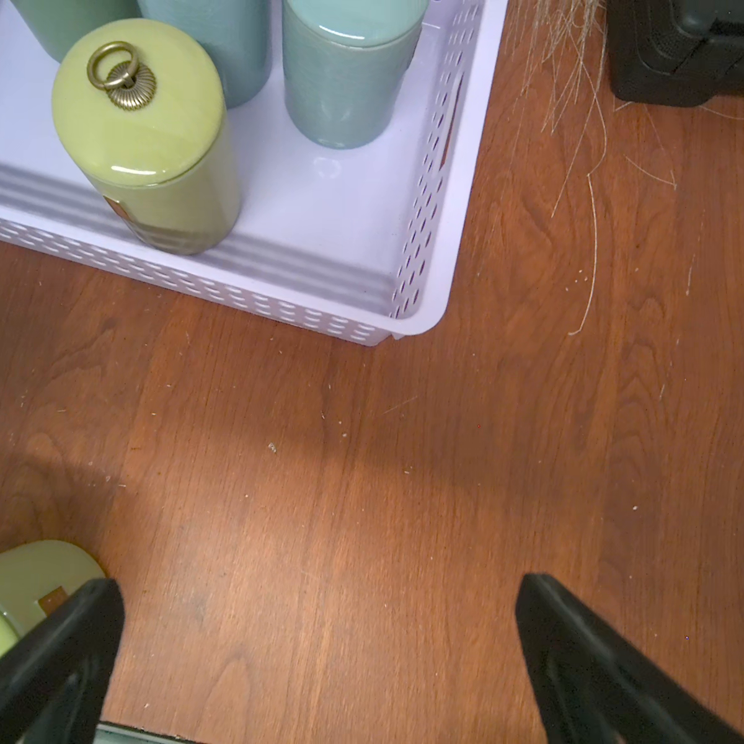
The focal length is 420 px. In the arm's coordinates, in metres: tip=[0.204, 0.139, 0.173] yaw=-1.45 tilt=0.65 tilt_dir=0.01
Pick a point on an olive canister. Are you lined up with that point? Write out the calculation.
Olive canister: pixel (141, 122)
Spot straight below the gripper: (301, 507)
Error right in the picture ~ -0.078 m
Error up in the picture ~ 0.165 m
Picture right, in the arm's axes = (cos(yaw), sin(yaw)) = (cos(-1.45), sin(-1.45)) = (0.121, -0.993)
Picture up, in the arm's axes = (-sin(yaw), cos(yaw)) = (0.993, 0.121)
Move = error right * picture right + error up * picture up = -0.078 * (0.121, -0.993) + 0.165 * (0.993, 0.121) = (0.154, 0.097) m
Target = tip + move = (0.204, 0.139) + (0.154, 0.097) = (0.358, 0.236) m
Length of the move = sqrt(0.154**2 + 0.097**2) = 0.182 m
Lined up (within 0.02 m)? 0.182 >= 0.02, so no
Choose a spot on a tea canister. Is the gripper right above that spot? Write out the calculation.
Tea canister: pixel (348, 42)
Spot straight below the gripper: (301, 507)
Error right in the picture ~ 0.017 m
Error up in the picture ~ 0.222 m
Picture right, in the arm's axes = (cos(yaw), sin(yaw)) = (cos(-1.45), sin(-1.45)) = (0.121, -0.993)
Picture up, in the arm's axes = (-sin(yaw), cos(yaw)) = (0.993, 0.121)
Move = error right * picture right + error up * picture up = 0.017 * (0.121, -0.993) + 0.222 * (0.993, 0.121) = (0.223, 0.010) m
Target = tip + move = (0.204, 0.139) + (0.223, 0.010) = (0.427, 0.149) m
Length of the move = sqrt(0.223**2 + 0.010**2) = 0.223 m
Lined up (within 0.02 m)? 0.223 >= 0.02, so no
